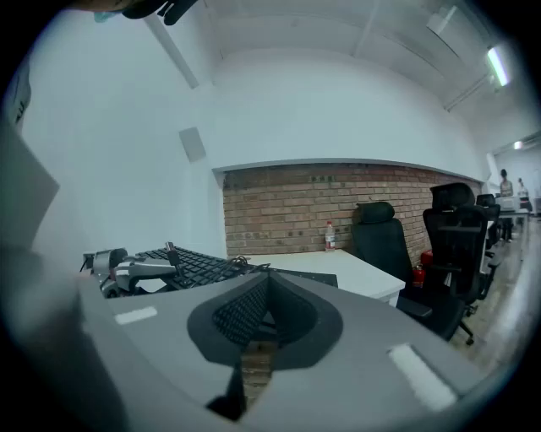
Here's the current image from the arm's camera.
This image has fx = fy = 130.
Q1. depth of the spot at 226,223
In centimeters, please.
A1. 104.5 cm

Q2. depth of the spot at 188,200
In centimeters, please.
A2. 83.5 cm

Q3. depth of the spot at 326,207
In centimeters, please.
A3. 98.0 cm

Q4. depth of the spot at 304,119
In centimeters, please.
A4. 81.2 cm

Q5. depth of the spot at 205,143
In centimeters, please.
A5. 80.7 cm

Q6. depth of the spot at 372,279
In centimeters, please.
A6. 42.3 cm

